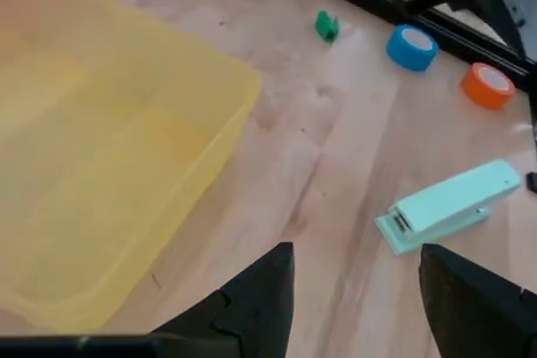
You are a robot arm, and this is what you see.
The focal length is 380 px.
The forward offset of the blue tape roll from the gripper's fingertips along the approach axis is 38.2 cm.
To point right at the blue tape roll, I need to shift 10.1 cm right and 6.2 cm up.
